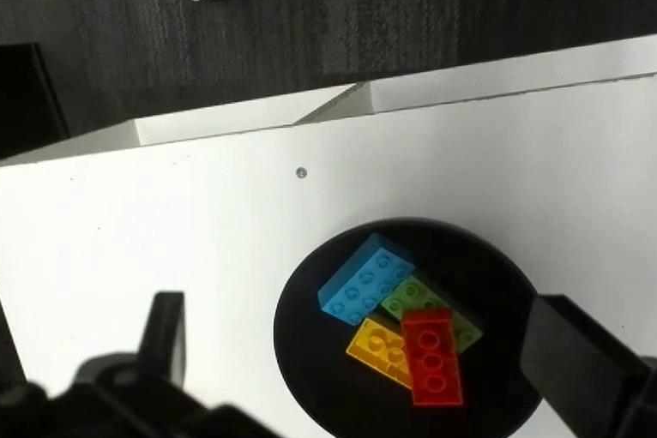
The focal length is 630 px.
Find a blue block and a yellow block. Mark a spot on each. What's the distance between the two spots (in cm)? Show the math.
Blue block: at (377, 267), depth ≈ 38.6 cm
Yellow block: at (374, 347), depth ≈ 42.4 cm
Gap in the image plane ≈ 5.3 cm
Depth gap = 42.4 - 38.6 = 3.8 cm
Total distance = √(gap in the image plane² + depth gap²) = √(5.3² + 3.8²) = 6.5 cm
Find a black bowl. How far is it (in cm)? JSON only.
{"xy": [351, 399], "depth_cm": 45.1}
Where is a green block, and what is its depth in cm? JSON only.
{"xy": [412, 296], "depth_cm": 40.4}
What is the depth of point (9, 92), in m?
1.310
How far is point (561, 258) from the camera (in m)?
0.407
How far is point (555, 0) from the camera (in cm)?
104.9
